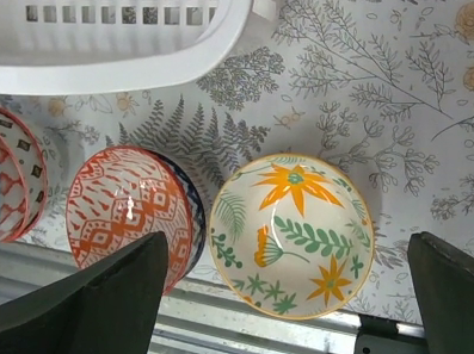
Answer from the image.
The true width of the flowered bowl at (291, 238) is 5 inches.
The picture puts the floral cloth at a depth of 13 inches.
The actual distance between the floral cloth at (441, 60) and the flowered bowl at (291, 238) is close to 7 inches.
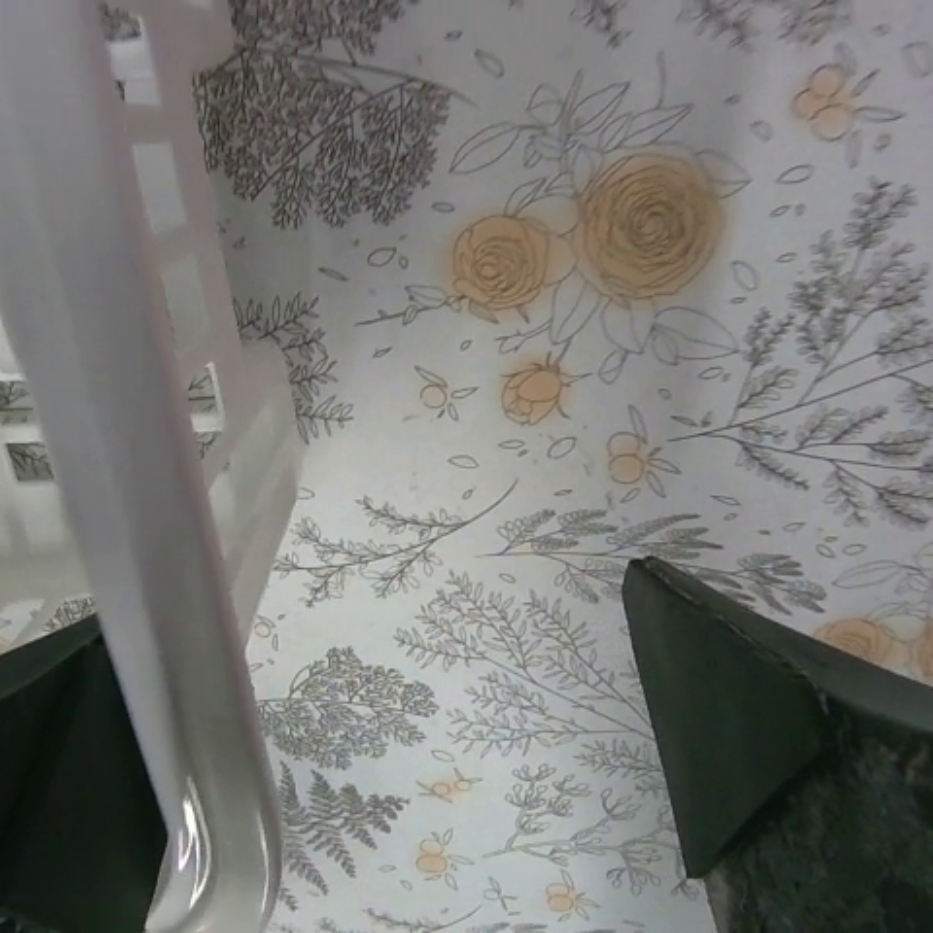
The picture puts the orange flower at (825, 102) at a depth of 8 inches.
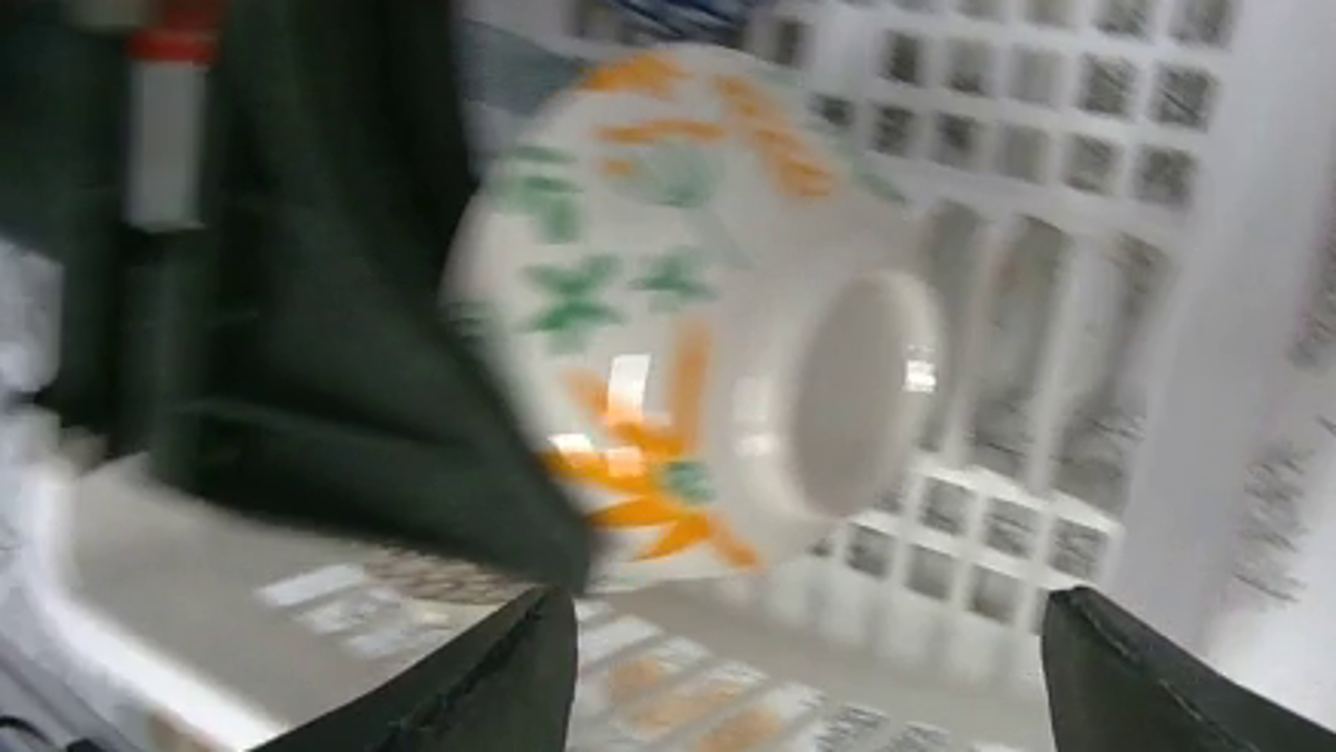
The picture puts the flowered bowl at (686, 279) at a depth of 9 inches.
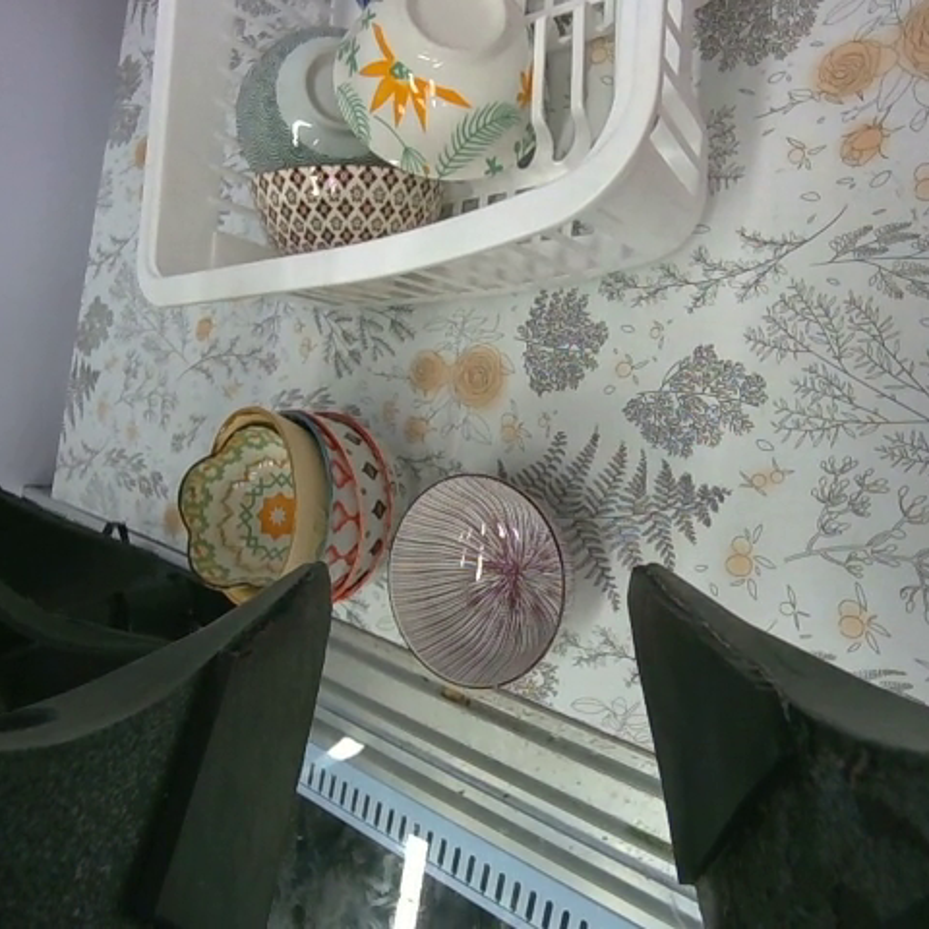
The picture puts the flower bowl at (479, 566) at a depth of 18 inches.
